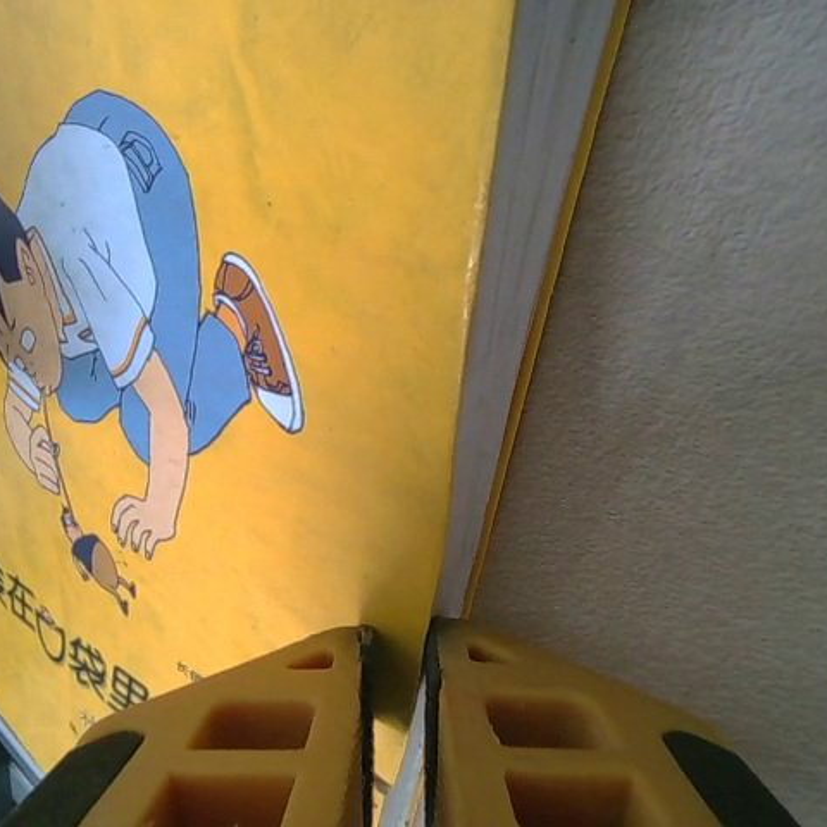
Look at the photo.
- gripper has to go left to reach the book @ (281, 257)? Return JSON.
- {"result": true}
